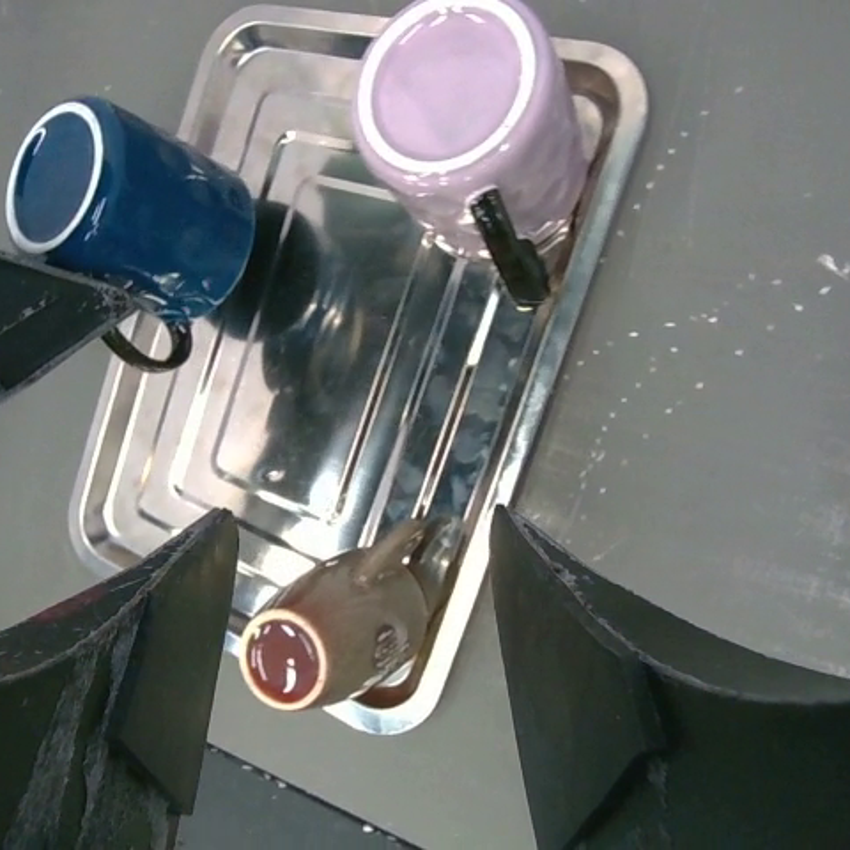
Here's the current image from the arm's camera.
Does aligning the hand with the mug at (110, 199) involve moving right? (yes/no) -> no
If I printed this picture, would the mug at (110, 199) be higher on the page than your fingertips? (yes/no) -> Yes.
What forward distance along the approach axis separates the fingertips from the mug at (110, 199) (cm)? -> It's 18.3 cm.
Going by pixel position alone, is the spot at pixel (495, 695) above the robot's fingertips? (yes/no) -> No.
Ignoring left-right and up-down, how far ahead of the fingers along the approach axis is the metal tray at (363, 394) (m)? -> It's 0.172 m.
